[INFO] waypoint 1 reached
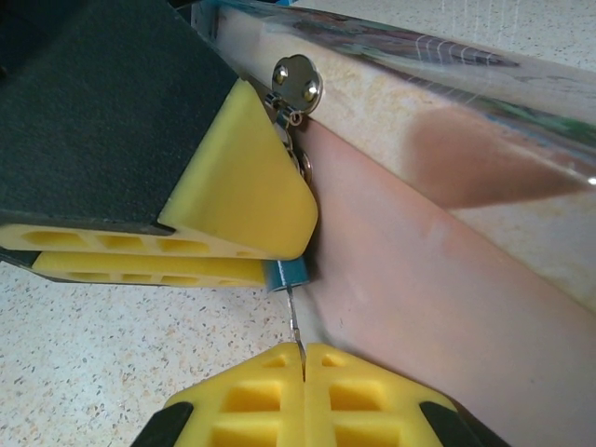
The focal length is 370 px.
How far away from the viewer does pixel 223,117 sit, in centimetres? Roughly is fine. around 7cm
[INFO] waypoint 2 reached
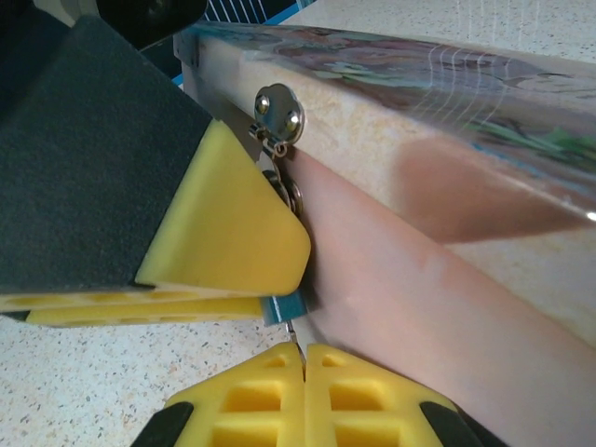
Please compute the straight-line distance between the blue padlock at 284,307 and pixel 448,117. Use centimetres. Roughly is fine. around 6cm
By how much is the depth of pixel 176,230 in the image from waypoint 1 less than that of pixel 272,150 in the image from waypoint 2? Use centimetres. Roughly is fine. 3cm
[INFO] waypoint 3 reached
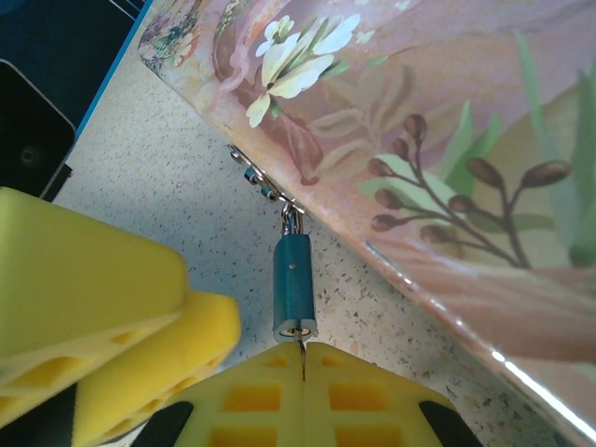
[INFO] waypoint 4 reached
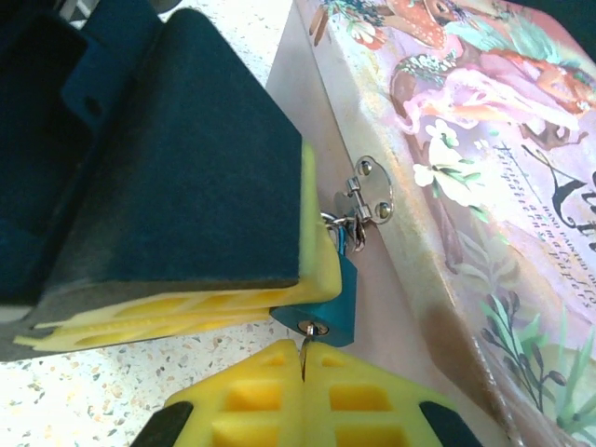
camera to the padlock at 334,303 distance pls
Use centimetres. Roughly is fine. around 9cm
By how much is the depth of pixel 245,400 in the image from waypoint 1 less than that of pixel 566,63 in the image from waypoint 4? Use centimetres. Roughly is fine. 12cm
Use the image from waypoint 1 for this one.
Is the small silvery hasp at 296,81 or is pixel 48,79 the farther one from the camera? the small silvery hasp at 296,81
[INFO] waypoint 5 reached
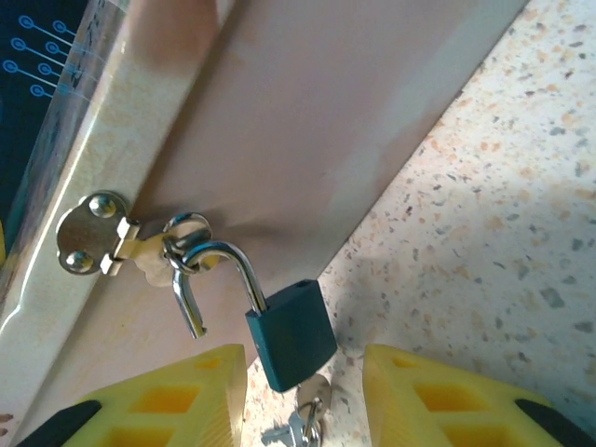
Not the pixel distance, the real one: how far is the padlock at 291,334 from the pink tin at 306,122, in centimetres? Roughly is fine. around 6cm
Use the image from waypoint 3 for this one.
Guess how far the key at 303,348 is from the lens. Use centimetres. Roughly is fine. around 9cm
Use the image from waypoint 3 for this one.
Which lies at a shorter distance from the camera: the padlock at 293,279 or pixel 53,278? pixel 53,278
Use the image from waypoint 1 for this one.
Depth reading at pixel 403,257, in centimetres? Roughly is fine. around 7cm
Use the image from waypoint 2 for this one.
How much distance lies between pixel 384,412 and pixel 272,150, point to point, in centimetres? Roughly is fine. around 6cm
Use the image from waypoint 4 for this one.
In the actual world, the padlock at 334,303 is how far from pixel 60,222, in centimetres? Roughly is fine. around 7cm
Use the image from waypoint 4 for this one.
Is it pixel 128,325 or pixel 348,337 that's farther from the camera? pixel 348,337
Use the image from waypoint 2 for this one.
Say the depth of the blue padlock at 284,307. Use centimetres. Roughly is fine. around 10cm
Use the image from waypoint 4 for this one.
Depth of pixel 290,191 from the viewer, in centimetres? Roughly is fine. around 7cm
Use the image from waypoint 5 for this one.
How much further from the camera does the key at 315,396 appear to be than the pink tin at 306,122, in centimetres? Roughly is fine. around 2cm
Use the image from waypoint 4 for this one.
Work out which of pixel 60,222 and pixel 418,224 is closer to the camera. pixel 60,222
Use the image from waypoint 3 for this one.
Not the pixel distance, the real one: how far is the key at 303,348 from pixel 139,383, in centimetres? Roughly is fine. around 6cm
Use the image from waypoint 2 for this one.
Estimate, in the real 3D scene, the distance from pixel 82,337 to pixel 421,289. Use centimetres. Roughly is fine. around 28cm
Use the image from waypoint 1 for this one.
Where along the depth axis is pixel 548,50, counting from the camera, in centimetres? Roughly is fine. around 34cm
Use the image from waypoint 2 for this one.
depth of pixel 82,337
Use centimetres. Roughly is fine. around 27cm
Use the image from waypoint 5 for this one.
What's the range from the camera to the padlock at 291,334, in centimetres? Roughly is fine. around 10cm
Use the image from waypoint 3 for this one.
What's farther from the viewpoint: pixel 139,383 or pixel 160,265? pixel 139,383
